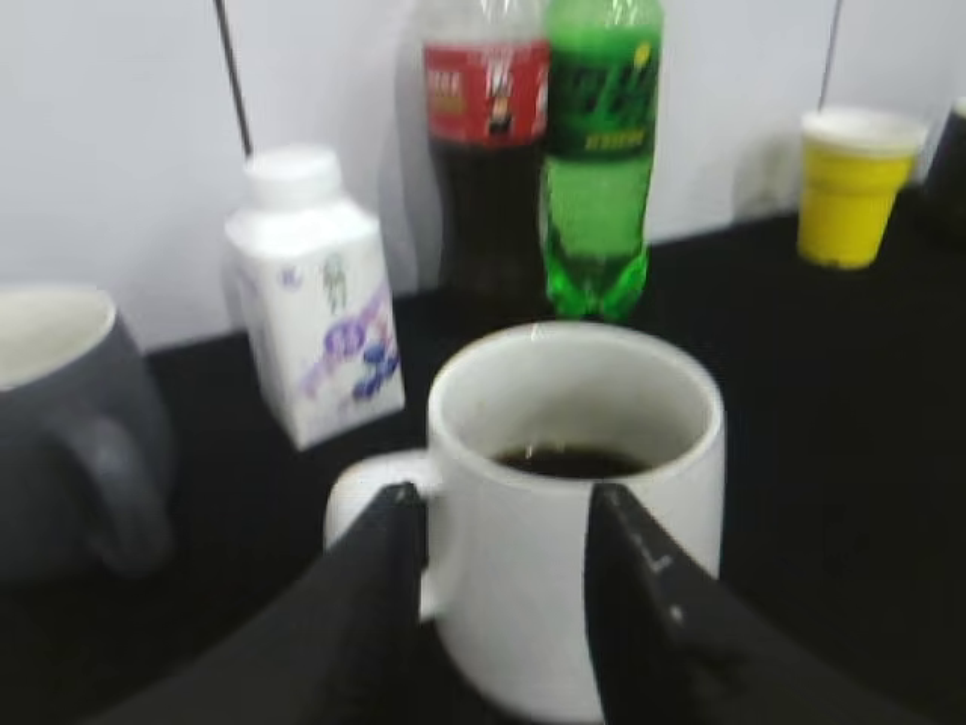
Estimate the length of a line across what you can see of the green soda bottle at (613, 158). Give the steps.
Physical span ≈ 5.5 cm
Endpoints: (547, 157), (653, 159)
Span in pixels = √((653 - 547)² + (159 - 157)²) = 106 px
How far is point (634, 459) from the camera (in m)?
0.243
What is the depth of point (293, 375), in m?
0.312
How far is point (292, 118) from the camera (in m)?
0.390
